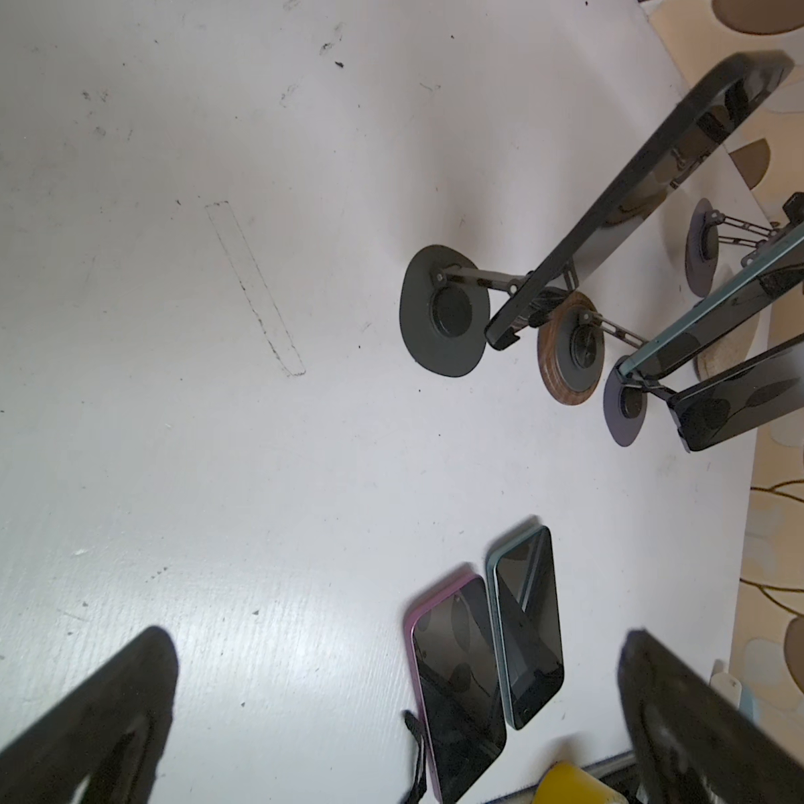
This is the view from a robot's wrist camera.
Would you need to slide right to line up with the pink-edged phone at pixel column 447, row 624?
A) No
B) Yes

B) Yes

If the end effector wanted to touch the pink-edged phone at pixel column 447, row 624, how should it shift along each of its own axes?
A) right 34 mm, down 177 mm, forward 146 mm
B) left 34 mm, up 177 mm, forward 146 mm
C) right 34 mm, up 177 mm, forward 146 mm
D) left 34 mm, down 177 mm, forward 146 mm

A) right 34 mm, down 177 mm, forward 146 mm

